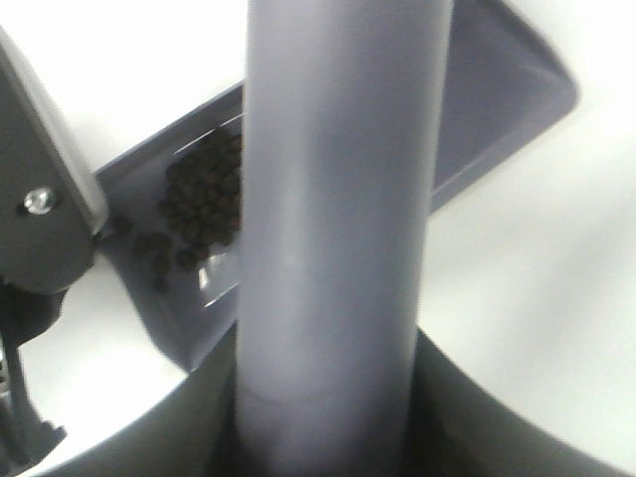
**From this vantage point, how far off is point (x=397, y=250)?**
The depth of point (x=397, y=250) is 3.1 in.

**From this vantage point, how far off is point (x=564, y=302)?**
The depth of point (x=564, y=302) is 8.9 in.

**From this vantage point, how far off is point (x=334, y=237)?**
The depth of point (x=334, y=237) is 3.0 in.

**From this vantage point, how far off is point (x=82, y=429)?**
The depth of point (x=82, y=429) is 10.7 in.

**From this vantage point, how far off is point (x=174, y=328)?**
The depth of point (x=174, y=328) is 10.3 in.

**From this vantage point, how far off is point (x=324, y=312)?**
The depth of point (x=324, y=312) is 3.0 in.

